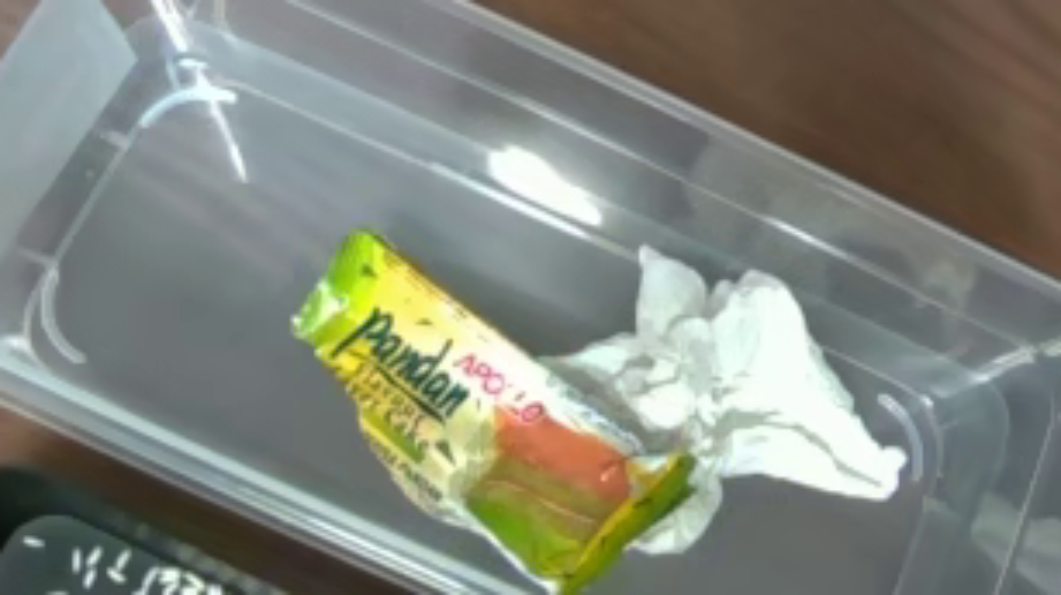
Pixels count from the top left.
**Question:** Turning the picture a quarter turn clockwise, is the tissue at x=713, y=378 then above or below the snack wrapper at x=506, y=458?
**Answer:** Below.

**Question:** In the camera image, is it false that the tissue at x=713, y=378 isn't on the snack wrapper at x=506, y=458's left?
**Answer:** No.

